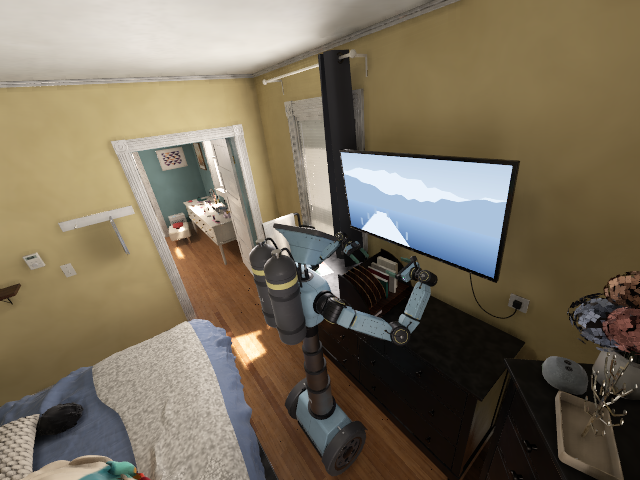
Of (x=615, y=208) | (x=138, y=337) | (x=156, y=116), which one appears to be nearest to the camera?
(x=615, y=208)

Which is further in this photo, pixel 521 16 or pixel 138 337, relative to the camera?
pixel 138 337

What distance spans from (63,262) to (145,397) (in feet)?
5.13

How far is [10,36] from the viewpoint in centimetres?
106.1

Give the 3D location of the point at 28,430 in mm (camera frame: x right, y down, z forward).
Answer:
(-1454, 950, 1332)

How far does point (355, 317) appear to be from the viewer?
4.021 ft

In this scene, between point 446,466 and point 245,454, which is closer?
point 245,454

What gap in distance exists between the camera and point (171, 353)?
1792 mm

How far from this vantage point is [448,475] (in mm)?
1598

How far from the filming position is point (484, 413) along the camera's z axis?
1482 millimetres

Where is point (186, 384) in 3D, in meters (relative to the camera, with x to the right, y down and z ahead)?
(-0.786, 0.851, 1.573)

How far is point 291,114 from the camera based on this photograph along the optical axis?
2393 millimetres

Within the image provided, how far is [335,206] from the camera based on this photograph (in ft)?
6.87

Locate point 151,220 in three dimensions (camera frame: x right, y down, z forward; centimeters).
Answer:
(-161.2, -18.7, 255.4)

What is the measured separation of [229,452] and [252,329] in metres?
1.89

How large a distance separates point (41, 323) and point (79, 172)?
135.0 cm

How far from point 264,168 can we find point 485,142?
2.35 meters

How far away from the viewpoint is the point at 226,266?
4507mm

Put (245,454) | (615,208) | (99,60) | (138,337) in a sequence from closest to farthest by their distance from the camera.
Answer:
(615,208) < (245,454) < (99,60) < (138,337)

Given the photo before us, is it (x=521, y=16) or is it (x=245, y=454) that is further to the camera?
(x=245, y=454)

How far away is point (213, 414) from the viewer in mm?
1414

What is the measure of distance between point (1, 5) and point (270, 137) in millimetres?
2154

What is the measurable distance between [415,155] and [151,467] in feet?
6.18
